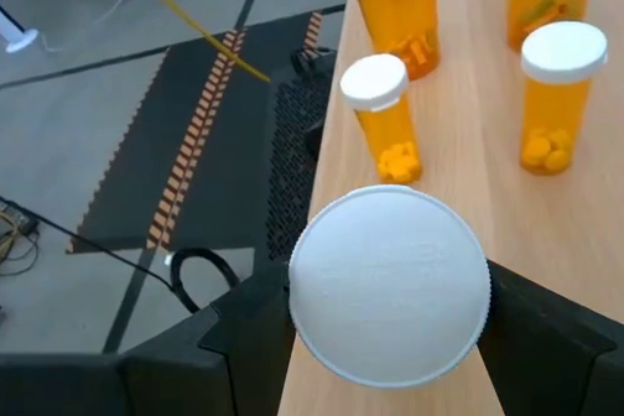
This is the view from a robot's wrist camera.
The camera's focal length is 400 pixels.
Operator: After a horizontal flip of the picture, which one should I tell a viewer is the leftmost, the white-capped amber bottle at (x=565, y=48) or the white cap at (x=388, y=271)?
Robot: the white-capped amber bottle
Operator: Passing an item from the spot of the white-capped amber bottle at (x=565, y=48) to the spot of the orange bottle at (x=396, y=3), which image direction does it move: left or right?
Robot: left
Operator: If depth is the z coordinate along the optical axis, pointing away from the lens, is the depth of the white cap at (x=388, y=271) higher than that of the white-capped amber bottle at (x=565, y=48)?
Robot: no
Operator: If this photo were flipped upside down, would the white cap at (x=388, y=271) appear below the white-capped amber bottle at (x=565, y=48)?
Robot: no
